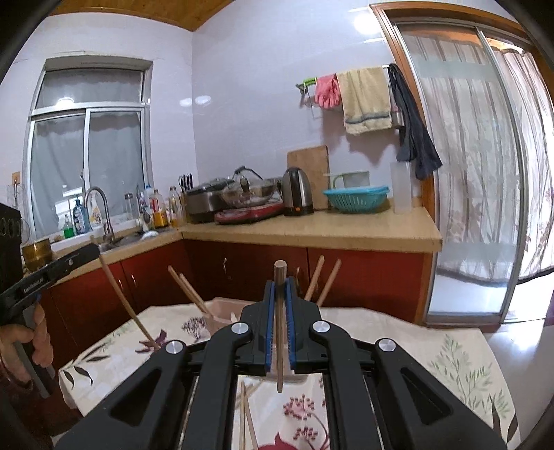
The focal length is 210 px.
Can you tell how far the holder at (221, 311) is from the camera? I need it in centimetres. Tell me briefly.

The range from the camera to the holder at (221, 311) is 38.8 centimetres.

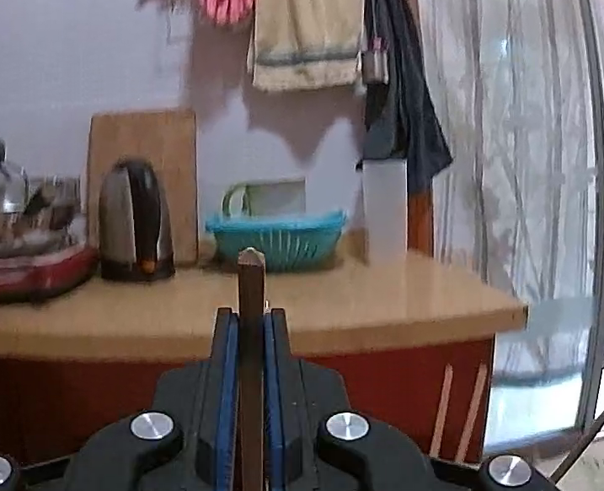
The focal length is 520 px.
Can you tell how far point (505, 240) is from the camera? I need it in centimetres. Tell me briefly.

The range from the camera to point (505, 240) is 154.7 centimetres.

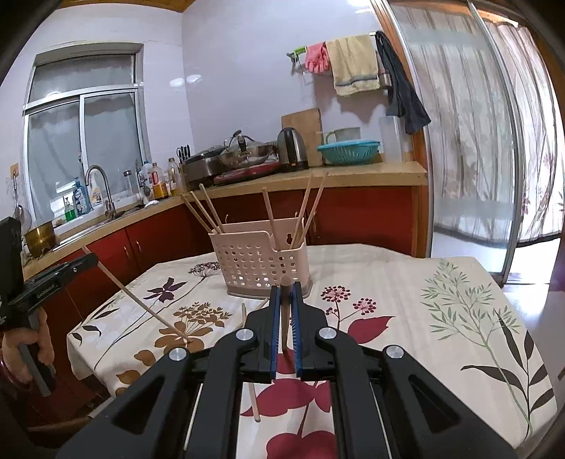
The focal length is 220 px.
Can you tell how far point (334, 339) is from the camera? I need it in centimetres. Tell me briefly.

The range from the camera to point (334, 339) is 7.2 centimetres.

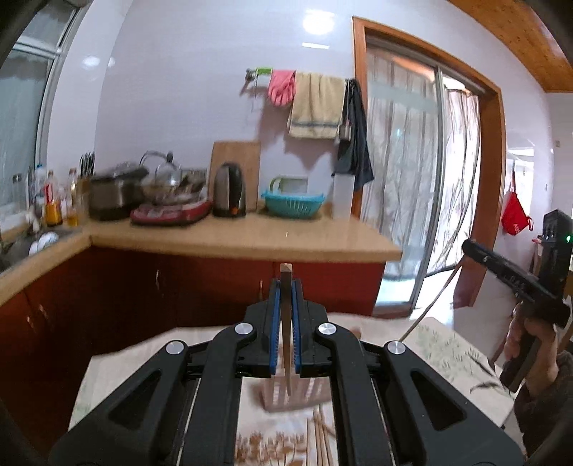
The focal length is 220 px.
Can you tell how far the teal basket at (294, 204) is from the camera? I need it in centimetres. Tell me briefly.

The range from the camera to the teal basket at (294, 204) is 89.3 centimetres.

